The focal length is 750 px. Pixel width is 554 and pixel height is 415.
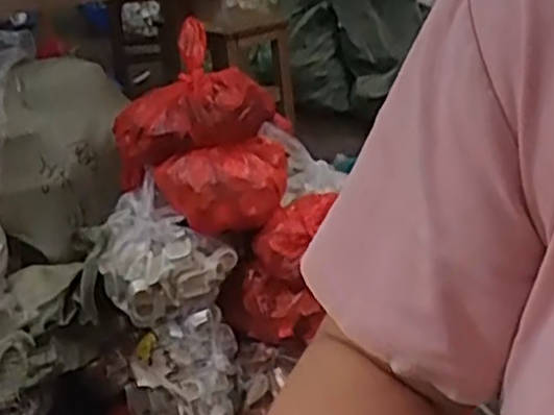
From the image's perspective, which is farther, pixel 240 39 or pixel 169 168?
pixel 240 39

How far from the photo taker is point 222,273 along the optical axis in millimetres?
1231

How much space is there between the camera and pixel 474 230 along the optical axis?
273 mm

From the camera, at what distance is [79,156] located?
1.41 metres

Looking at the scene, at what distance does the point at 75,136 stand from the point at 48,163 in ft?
0.30

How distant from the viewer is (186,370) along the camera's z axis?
1.18m

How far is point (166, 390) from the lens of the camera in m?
1.16

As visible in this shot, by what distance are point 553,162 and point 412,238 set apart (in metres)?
0.07

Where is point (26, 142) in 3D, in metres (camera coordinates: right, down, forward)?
(-0.446, -0.116, 1.337)

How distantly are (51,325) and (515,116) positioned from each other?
1.05 metres

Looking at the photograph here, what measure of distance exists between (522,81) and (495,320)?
0.09 m

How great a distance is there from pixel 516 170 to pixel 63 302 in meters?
1.07

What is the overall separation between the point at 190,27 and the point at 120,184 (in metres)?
0.32

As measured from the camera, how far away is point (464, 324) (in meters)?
0.29

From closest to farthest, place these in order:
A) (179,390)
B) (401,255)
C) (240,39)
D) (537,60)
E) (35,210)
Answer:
1. (537,60)
2. (401,255)
3. (179,390)
4. (35,210)
5. (240,39)

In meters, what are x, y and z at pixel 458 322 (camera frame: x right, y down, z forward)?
(0.070, 0.045, 0.293)

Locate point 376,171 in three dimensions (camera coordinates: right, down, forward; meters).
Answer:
(0.042, -0.015, 0.323)

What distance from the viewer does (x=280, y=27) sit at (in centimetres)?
230.5

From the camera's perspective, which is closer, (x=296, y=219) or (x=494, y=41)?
(x=494, y=41)

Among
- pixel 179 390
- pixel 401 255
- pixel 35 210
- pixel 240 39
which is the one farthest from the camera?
pixel 240 39

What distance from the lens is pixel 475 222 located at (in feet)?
0.89

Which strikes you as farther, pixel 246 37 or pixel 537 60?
pixel 246 37

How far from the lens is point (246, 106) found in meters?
1.33
